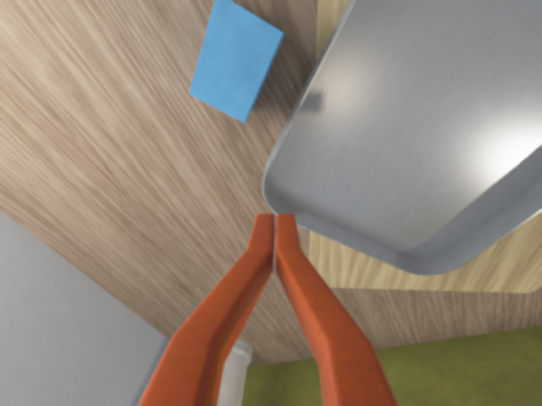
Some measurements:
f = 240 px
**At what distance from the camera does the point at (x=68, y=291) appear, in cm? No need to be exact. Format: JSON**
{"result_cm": 37}

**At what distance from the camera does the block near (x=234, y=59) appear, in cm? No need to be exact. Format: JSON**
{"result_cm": 17}

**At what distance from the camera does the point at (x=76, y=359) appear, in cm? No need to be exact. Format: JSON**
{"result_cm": 35}

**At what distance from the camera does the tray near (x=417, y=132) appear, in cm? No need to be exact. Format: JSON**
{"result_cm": 23}

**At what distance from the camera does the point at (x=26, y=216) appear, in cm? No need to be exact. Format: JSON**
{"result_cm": 33}

